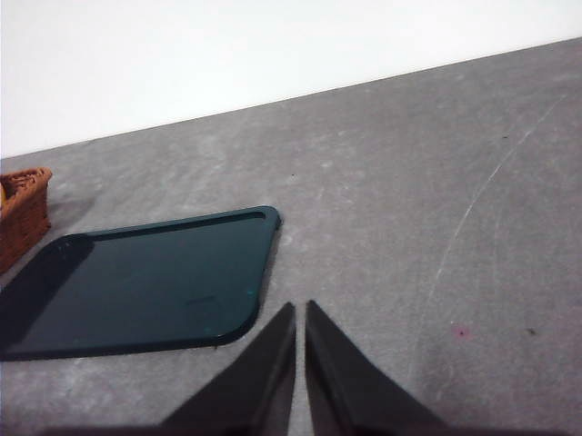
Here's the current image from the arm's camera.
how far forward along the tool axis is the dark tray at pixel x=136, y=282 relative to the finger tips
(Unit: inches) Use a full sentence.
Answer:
Only counting the approach direction, the dark tray at pixel x=136, y=282 is forward of the fingertip plane by 8.3 in.
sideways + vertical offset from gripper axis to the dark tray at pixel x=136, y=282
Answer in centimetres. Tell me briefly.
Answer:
It's 14.2 cm to the left and 11.2 cm down.
